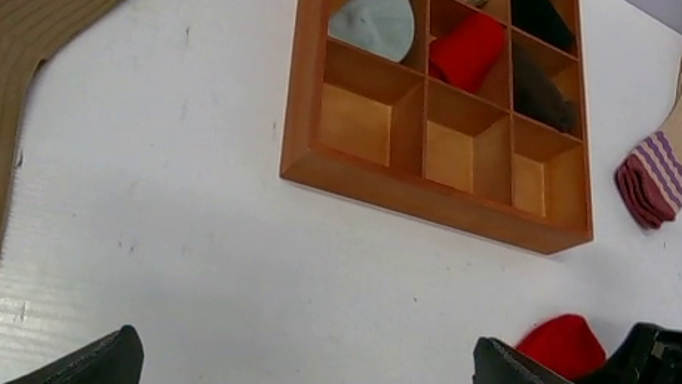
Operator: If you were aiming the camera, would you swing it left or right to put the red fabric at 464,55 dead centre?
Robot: right
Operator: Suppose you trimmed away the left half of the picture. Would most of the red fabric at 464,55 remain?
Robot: yes
